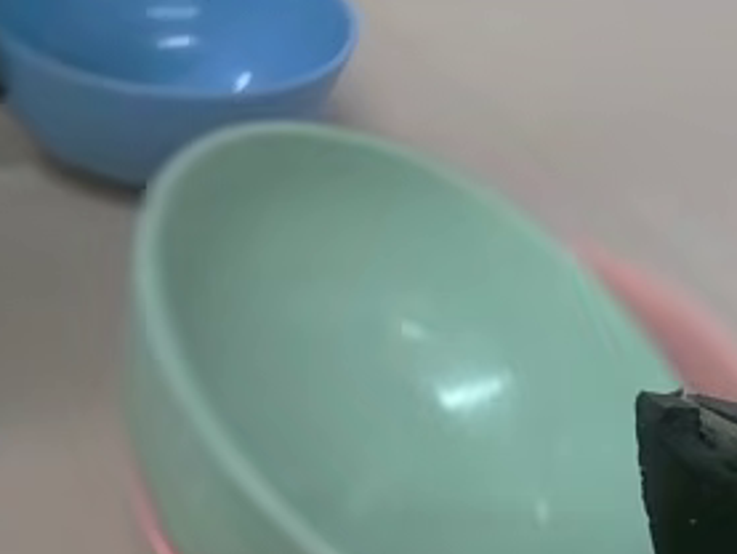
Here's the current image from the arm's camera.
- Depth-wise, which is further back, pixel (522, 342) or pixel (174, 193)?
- Seen from the camera, of pixel (522, 342) and pixel (174, 193) the further one is pixel (522, 342).
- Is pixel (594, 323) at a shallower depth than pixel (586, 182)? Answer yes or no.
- yes
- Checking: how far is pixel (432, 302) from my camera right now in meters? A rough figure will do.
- From the viewpoint of this photo, pixel (432, 302) is 0.27 metres away.
